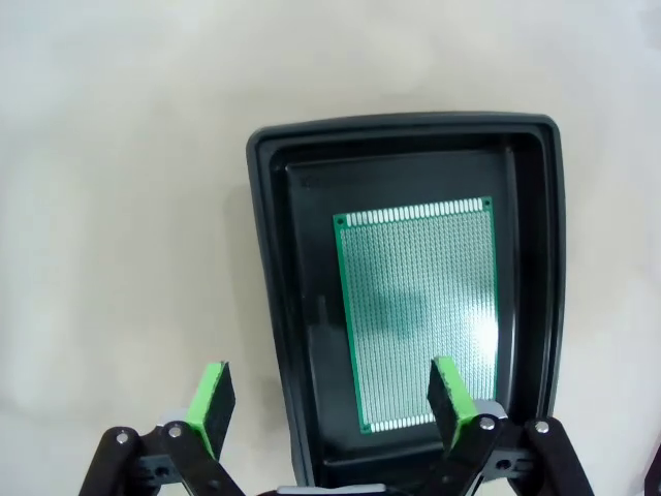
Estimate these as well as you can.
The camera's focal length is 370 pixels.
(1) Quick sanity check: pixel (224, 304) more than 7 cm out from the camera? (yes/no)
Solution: Yes
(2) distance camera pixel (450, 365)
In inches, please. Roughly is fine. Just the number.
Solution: 5
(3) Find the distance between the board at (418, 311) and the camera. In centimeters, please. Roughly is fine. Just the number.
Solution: 18
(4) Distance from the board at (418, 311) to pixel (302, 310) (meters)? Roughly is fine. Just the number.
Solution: 0.06
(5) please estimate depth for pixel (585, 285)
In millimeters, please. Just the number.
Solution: 183
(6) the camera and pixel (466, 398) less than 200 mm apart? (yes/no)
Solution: Yes
